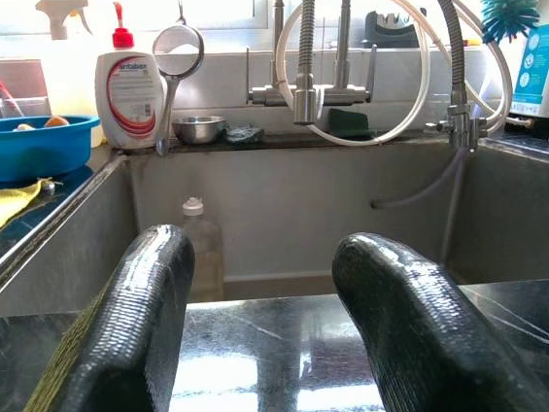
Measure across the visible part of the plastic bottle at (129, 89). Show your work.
Physical span ≈ 15.7 cm
Opposite edges: (129, 32), (129, 148)
Span in pixels = 148 - 32 = 116 px
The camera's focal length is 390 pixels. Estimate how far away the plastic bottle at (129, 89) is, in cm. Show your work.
Depth = focal length * physical span / span in pixels = 390 * 15.7 / 116 = 52.8 cm
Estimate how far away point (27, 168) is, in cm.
40.7
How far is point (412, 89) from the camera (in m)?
0.63
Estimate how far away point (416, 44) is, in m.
0.63
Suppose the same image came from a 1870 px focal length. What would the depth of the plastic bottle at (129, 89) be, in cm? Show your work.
Depth = focal length * physical span / span in pixels = 1870 * 15.7 / 116 = 253.1 cm
